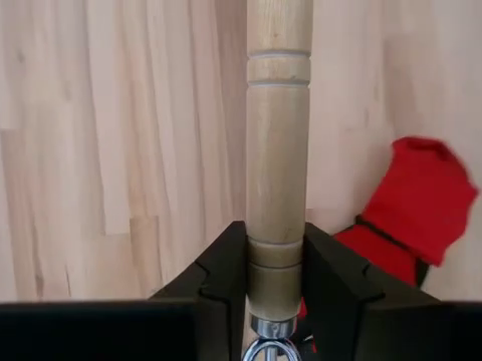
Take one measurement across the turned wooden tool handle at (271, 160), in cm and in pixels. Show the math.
True span ≈ 1.7 cm
Edge pixels: (247, 160), (306, 161)
Span in pixels = √((306 − 247)² + (161 − 160)²) = 59 px
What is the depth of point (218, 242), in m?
0.088
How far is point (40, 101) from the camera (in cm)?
29.2
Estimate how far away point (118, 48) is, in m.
0.287
